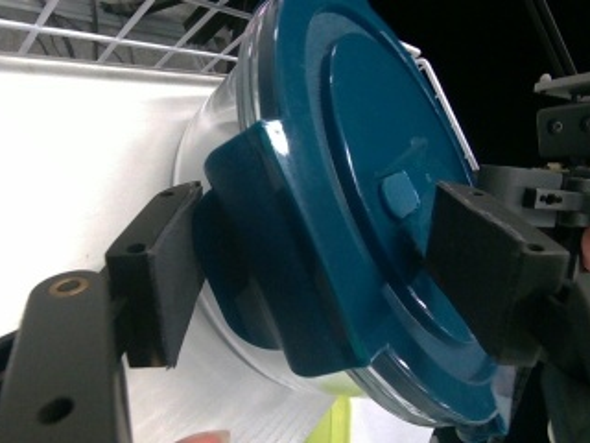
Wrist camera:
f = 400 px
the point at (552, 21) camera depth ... 1.015 meters
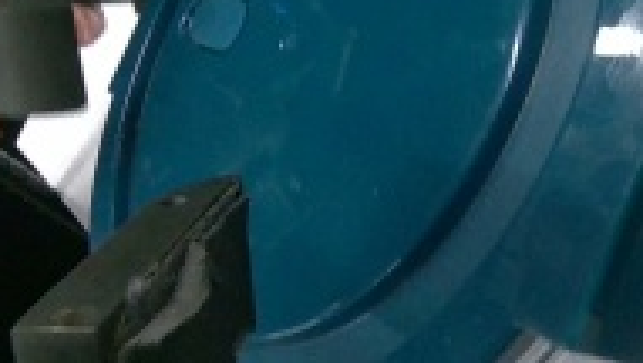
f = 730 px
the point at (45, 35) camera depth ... 0.156 meters
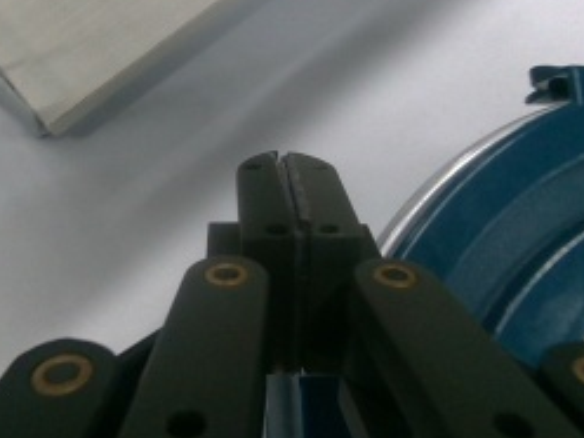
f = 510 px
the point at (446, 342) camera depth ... 0.065 meters
